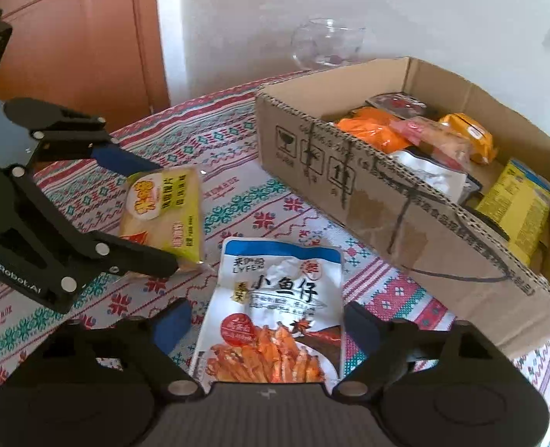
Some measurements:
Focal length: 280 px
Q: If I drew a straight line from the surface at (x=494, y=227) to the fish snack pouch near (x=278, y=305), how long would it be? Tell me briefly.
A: ~16.9 centimeters
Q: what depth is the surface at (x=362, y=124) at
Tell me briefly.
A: About 23.1 centimeters from the camera.
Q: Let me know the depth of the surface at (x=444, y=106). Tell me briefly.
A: Estimated at 29.4 centimeters.
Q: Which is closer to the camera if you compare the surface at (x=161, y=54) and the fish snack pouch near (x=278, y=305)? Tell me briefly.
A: Looks like the fish snack pouch near (x=278, y=305).
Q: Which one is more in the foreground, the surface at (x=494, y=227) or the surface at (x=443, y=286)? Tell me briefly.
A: I'd say the surface at (x=443, y=286).
